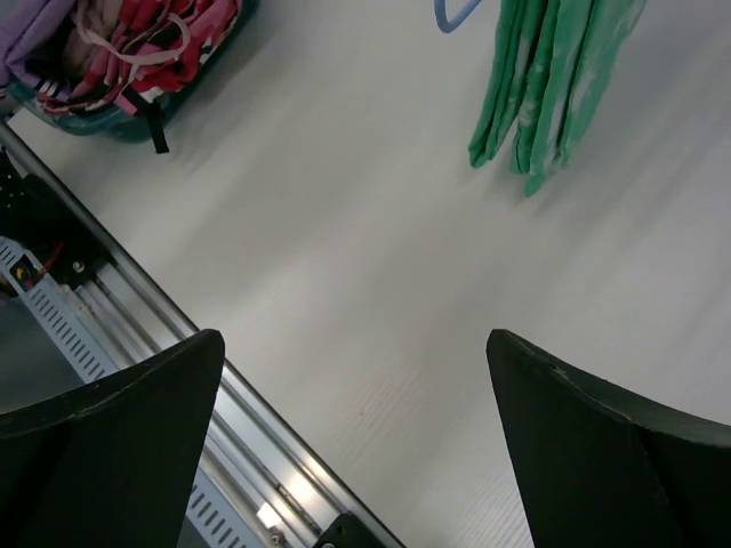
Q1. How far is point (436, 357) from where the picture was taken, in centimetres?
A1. roughly 43.7 centimetres

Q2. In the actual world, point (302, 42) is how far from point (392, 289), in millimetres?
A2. roughly 368 millimetres

